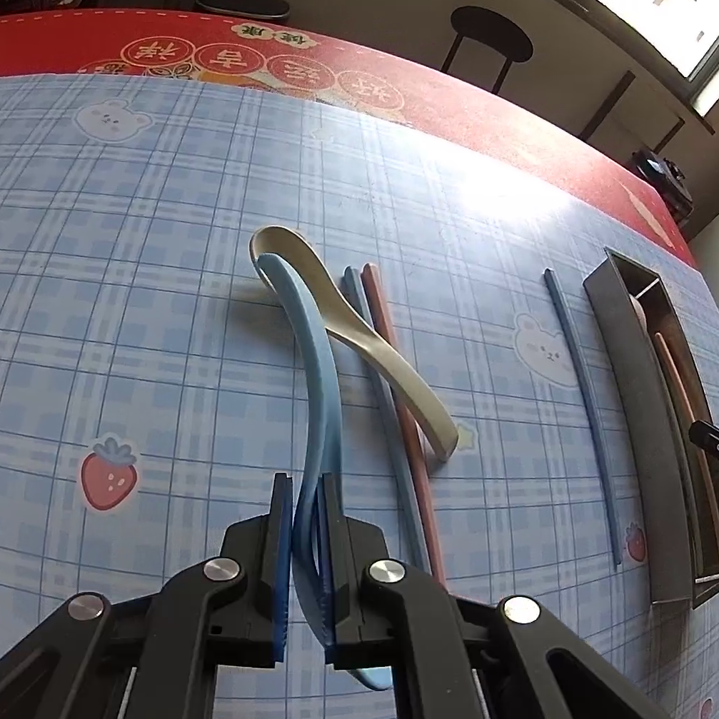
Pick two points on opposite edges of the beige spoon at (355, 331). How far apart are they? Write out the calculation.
Real span ≈ 14.5 cm
Edges: (257, 230), (459, 438)
Span in pixels = √((459 - 257)² + (438 - 230)²) = 290 px
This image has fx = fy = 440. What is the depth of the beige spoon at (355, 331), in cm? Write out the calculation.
Distance from the camera = focal length · real span / span in pixels = 440 · 14.5 / 290 = 22.0 cm
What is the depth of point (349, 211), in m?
0.273
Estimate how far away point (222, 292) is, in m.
0.220
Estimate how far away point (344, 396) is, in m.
0.212
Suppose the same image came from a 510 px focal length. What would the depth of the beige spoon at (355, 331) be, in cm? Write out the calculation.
Distance from the camera = focal length · real span / span in pixels = 510 · 14.5 / 290 = 25.5 cm
